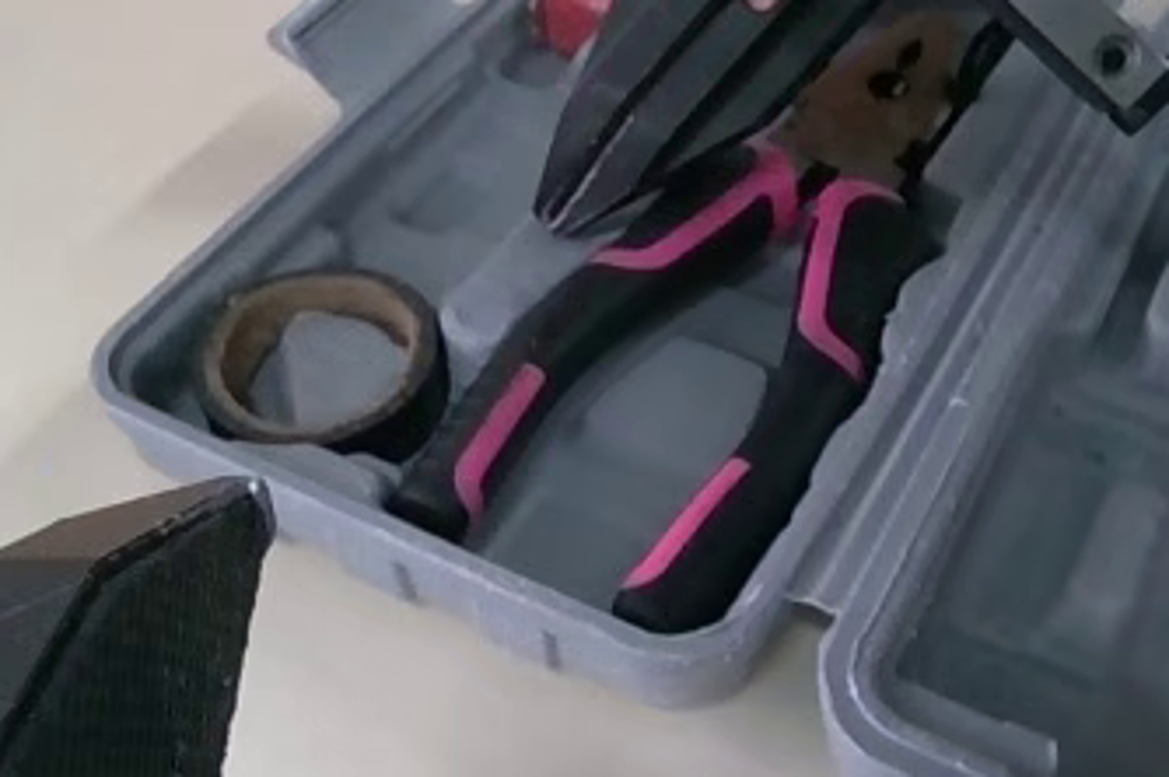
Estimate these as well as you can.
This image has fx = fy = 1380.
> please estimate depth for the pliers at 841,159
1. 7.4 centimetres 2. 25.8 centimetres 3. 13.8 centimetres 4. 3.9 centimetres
2
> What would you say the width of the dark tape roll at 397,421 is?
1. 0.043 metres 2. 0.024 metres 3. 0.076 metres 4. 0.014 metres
1
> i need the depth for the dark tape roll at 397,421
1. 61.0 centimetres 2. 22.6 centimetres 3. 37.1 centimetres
2
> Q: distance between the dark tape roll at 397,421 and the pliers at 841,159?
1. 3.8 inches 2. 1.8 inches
1
